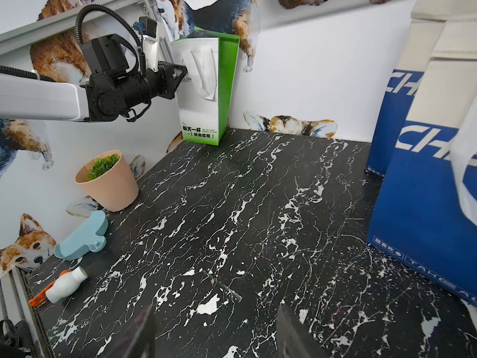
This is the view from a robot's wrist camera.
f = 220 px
the bag located at (451, 221) from gripper fingertips ... 29 centimeters
